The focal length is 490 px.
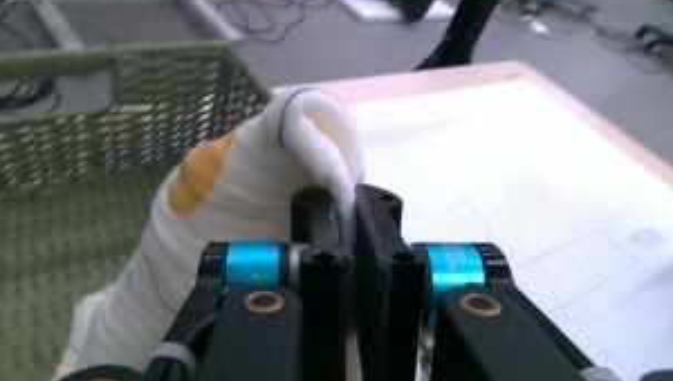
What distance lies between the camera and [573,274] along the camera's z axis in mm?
482

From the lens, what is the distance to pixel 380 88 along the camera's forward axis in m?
0.653

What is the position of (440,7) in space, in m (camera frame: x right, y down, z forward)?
(0.580, -1.029, 2.822)

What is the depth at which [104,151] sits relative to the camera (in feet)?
1.210

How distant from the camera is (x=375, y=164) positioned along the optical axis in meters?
0.514

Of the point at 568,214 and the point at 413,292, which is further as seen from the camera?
the point at 568,214

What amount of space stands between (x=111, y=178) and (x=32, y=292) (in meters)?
0.116

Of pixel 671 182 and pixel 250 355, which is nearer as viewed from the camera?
pixel 250 355

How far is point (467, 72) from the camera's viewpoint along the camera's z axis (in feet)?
2.537

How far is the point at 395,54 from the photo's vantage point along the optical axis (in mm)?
2251

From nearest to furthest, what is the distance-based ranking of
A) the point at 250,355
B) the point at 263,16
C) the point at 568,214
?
the point at 250,355 → the point at 568,214 → the point at 263,16

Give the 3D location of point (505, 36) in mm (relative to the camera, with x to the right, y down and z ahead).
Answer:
(942, -861, 2837)

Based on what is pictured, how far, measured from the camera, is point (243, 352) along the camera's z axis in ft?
0.195

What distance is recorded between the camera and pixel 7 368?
10.18 inches

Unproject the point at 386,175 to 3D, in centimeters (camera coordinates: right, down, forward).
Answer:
(5.0, -1.5, 50.7)

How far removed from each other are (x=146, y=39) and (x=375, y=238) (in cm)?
189.3

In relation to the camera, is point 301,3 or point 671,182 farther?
point 301,3

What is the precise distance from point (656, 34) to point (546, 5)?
2.368 feet

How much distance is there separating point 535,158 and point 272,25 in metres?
1.735

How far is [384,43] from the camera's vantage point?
230.2cm

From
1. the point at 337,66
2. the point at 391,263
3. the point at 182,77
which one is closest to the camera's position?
the point at 391,263

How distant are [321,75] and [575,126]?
1.330m

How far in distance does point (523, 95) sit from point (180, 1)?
170.6 centimetres
